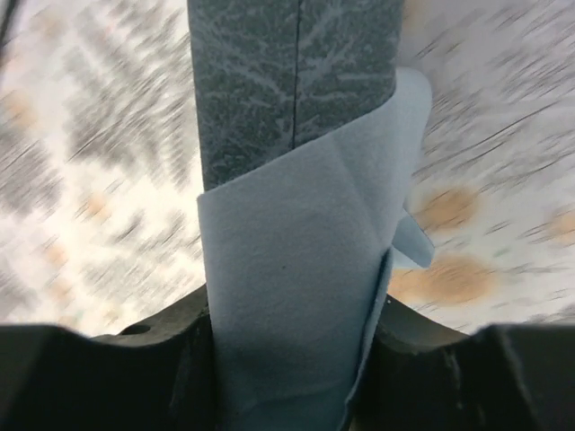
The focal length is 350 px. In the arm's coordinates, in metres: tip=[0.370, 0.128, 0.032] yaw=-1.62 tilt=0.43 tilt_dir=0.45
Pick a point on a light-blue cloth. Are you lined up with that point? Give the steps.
Light-blue cloth: at (300, 233)
Where the gripper would land: (286, 265)
Offset right in the picture ≈ 0.017 m
Offset up in the picture ≈ 0.050 m
Picture right, in the arm's axes = (cos(yaw), sin(yaw)) = (cos(-1.62), sin(-1.62)) = (-0.049, -0.999)
Picture up, in the arm's axes = (-sin(yaw), cos(yaw)) = (0.999, -0.049)
Move = offset right * picture right + offset up * picture up = 0.017 * (-0.049, -0.999) + 0.050 * (0.999, -0.049) = (0.049, -0.019) m
New position = tip + move = (0.370, 0.128) + (0.049, -0.019) = (0.419, 0.109) m
Length of the move = sqrt(0.049^2 + (-0.019)^2) = 0.053 m
Lined up (within 0.02 m)? 0.053 >= 0.02, so no
